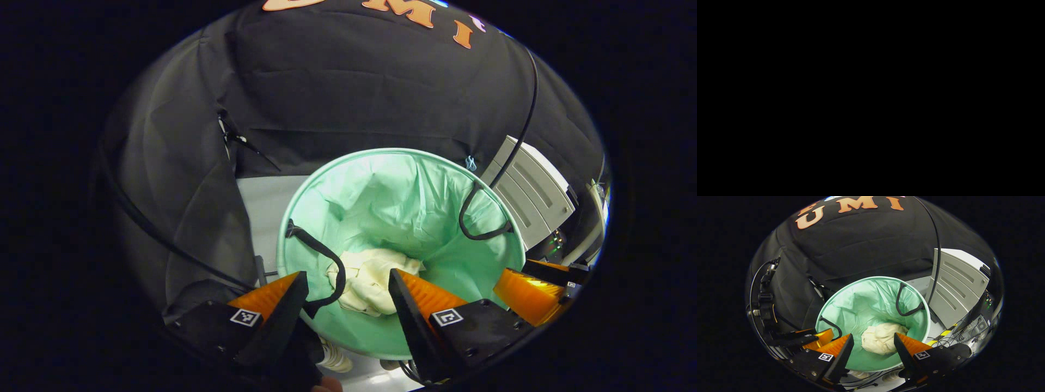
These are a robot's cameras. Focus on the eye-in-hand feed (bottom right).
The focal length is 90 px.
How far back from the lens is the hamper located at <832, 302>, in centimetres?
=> Somewhere near 36.5 centimetres.
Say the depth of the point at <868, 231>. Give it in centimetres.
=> Depth: 54.4 centimetres.
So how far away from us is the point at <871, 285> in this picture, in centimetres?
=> It's about 37.7 centimetres away.
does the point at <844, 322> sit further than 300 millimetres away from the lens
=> Yes
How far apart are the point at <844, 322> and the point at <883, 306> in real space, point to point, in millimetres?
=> I'd say 210 millimetres.
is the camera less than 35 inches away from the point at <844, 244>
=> Yes
